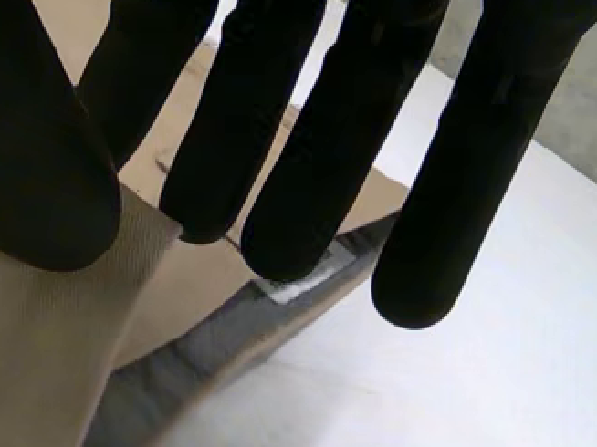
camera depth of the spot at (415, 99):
613 mm.
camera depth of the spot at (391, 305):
127 mm.
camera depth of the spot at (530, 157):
619 mm.
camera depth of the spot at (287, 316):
275 mm.
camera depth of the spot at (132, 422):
203 mm.
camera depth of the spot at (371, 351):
294 mm.
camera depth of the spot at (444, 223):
126 mm.
